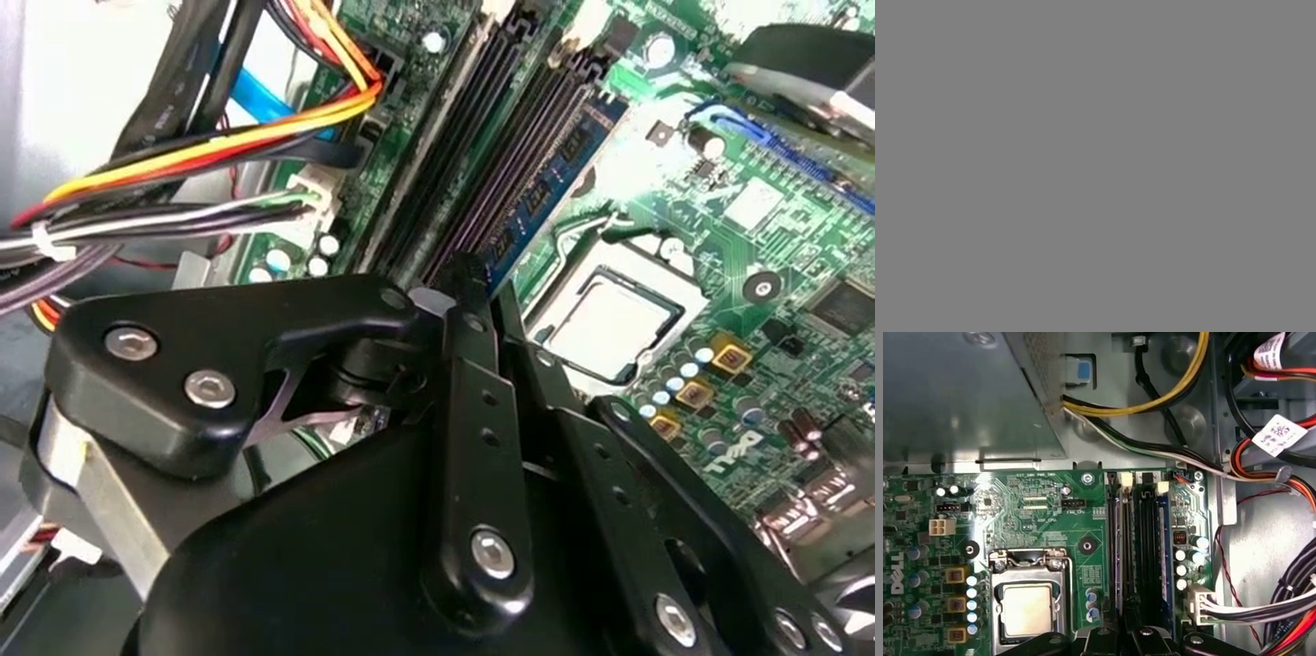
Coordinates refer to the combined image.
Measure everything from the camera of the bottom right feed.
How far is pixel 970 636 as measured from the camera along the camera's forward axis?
0.580ft

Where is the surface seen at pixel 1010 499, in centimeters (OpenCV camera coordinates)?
(-5.7, 0.4, 18.6)

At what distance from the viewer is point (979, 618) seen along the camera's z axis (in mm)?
178

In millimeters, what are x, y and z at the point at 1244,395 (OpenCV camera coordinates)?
(97, -66, 192)

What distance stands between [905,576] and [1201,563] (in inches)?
7.49

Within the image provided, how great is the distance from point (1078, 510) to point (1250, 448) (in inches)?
4.29

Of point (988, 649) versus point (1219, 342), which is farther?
point (1219, 342)

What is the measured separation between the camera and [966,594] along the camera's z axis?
179 mm

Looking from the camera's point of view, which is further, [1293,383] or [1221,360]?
[1221,360]

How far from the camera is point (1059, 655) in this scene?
0.094 metres

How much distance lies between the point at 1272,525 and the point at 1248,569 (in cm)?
3.7

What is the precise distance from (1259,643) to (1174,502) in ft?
0.385

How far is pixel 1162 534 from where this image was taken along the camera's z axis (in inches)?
6.36

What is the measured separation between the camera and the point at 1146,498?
0.573 ft

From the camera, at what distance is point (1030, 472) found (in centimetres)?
18.8

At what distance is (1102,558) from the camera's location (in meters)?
0.184

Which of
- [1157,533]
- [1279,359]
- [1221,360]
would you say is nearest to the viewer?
[1279,359]
